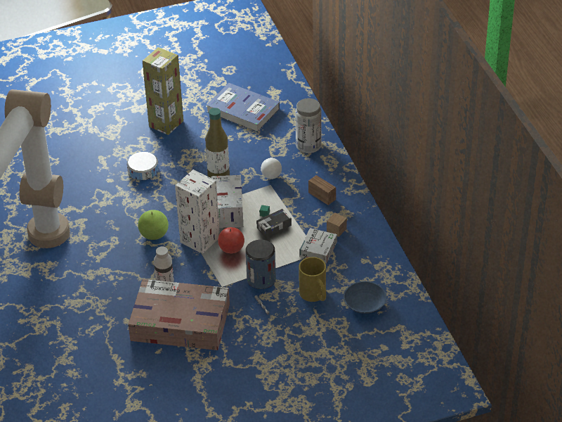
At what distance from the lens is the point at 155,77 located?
13.420ft

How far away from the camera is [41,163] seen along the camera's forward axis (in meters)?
3.72

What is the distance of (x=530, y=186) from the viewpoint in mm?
3473

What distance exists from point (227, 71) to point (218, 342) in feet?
3.58

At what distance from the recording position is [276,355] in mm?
3606

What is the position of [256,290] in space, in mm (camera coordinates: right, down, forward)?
(-61, 199, 3766)

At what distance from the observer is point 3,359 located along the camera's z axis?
11.853 feet

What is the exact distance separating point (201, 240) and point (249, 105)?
581 mm

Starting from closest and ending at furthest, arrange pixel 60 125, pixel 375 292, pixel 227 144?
pixel 375 292
pixel 227 144
pixel 60 125

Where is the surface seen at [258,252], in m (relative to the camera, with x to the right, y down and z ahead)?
(-0.057, 0.102, 3.706)

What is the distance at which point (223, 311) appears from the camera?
143.66 inches

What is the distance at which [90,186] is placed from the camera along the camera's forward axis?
406.3cm

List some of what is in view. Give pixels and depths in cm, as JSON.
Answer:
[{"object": "can", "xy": [142, 166], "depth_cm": 406.5}, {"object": "mug", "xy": [312, 279], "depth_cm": 367.9}]

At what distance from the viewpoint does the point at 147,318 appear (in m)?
3.62

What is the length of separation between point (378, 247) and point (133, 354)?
70.5 centimetres

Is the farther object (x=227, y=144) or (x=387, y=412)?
(x=227, y=144)

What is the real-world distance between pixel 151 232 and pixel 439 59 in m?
0.86

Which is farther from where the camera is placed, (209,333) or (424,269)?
(424,269)
